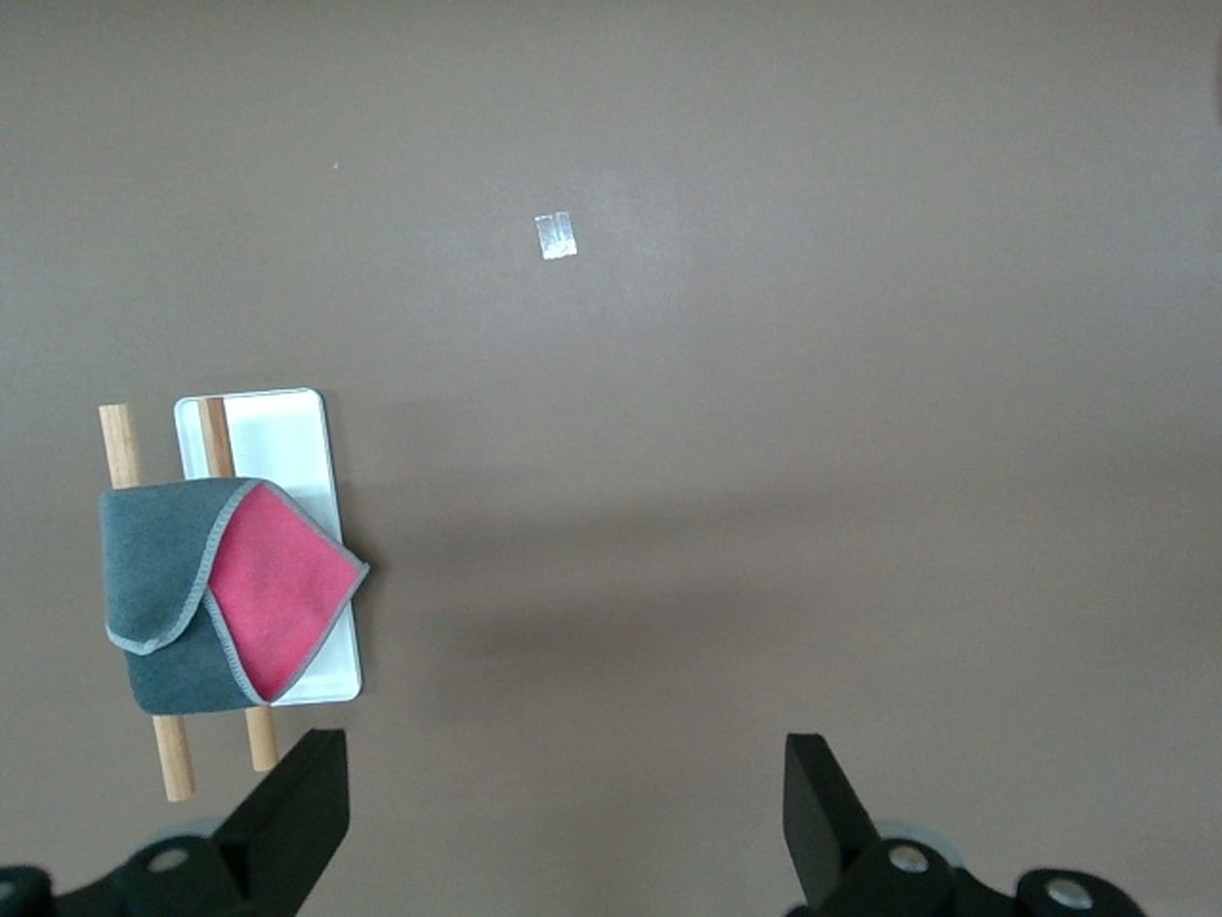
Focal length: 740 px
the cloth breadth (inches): 5.8
